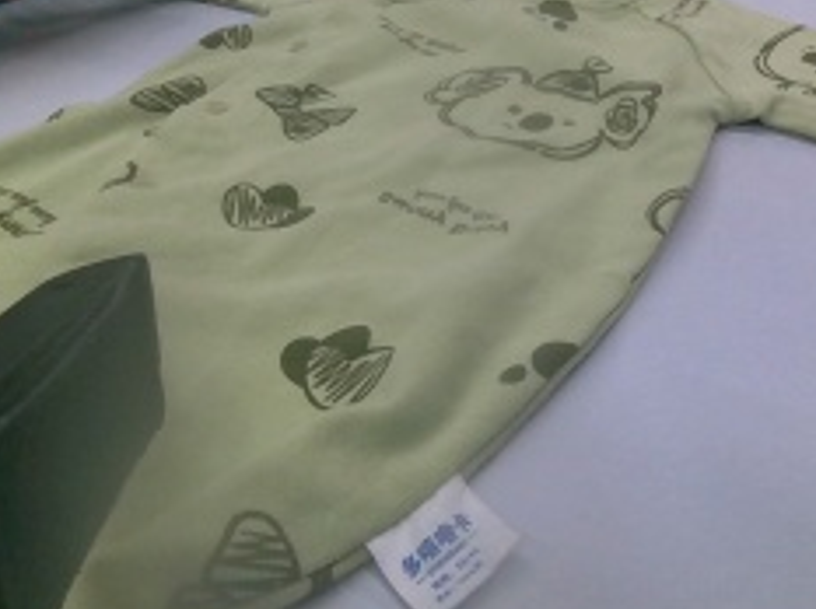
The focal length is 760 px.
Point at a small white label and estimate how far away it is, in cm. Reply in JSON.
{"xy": [439, 551], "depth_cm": 15.3}
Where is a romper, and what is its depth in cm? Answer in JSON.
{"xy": [432, 166], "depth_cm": 27.2}
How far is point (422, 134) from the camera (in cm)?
29.1
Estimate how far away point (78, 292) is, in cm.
7.8
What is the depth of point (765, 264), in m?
0.223
